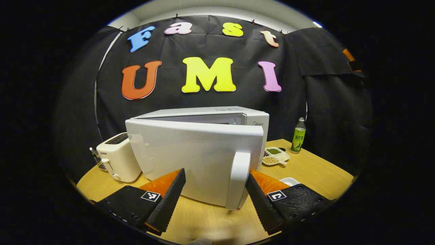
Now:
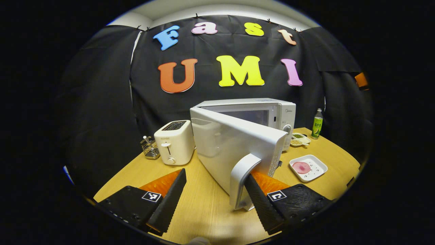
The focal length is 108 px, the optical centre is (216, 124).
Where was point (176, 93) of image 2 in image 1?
[135, 99]
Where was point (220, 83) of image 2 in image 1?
[183, 89]
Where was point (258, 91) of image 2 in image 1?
[227, 98]
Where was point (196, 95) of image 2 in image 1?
[157, 102]
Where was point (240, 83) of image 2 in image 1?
[207, 88]
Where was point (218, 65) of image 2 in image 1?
[183, 67]
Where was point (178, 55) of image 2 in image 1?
[144, 57]
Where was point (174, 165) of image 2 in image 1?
[121, 181]
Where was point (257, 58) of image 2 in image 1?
[230, 60]
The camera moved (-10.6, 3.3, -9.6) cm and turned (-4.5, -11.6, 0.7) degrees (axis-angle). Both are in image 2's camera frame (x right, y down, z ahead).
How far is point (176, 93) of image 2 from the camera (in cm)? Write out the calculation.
Same point in image 1: (135, 99)
Lens distortion: too large to triangulate
Estimated depth: about 67.0 cm
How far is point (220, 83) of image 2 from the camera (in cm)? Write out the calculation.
Same point in image 1: (183, 89)
Lens distortion: too large to triangulate
Estimated depth: about 67.8 cm
